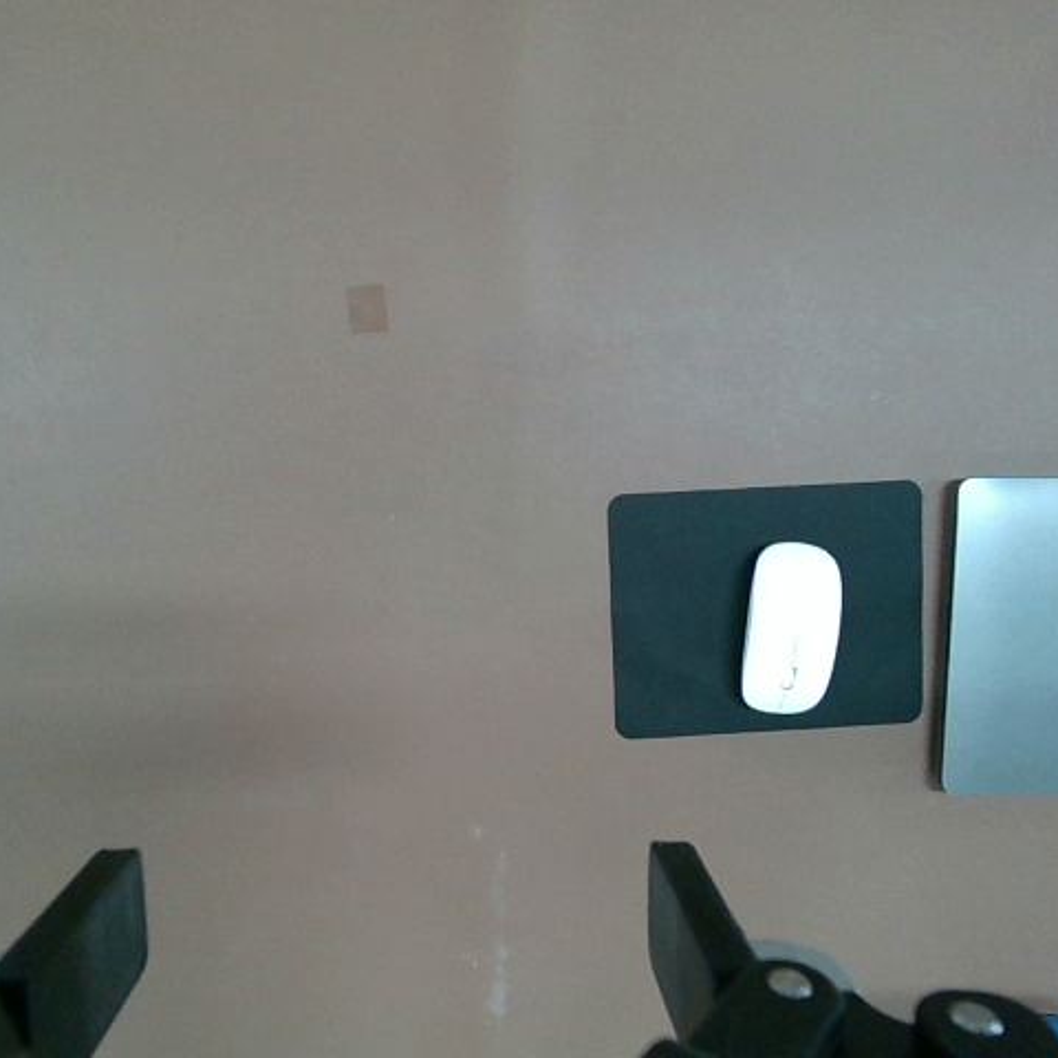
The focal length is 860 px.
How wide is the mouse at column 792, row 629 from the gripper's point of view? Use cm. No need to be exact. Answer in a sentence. The width across the mouse at column 792, row 629 works out to 6 cm.
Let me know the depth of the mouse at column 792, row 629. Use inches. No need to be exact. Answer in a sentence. The range from the camera to the mouse at column 792, row 629 is 22 in.
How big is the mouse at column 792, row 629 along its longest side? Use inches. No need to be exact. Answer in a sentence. A ruler laid along the mouse at column 792, row 629 would read about 4 in.
